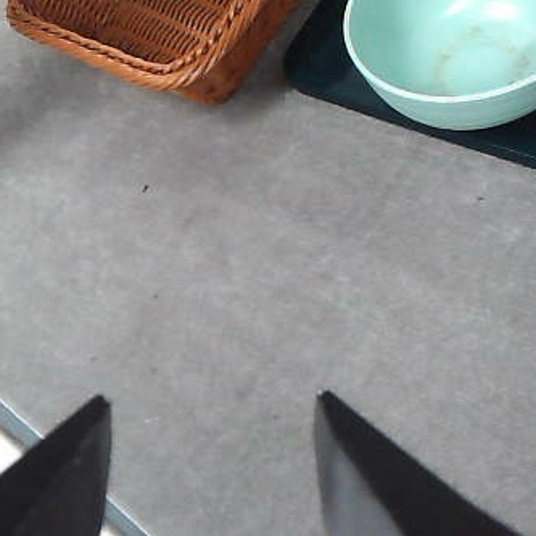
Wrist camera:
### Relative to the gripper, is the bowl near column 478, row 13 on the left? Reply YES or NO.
NO

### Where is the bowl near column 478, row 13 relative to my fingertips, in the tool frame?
146 mm right, 46 mm up, 310 mm forward

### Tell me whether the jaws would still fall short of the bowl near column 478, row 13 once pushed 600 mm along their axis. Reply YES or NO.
NO

